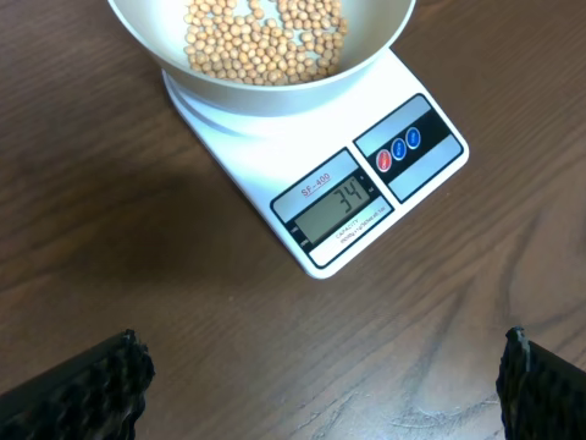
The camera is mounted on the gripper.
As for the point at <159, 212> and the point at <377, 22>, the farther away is the point at <159, 212>.
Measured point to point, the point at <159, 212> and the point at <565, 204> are 30.8 cm apart.
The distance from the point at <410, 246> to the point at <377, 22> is 15.0 cm.
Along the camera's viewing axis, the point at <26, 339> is 26.3 cm out.
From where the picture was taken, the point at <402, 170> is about 27.6 cm away.
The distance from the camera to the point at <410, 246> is 28.3 cm.
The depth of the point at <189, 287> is 27.2 cm.
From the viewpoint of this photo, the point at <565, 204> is 29.4 cm away.
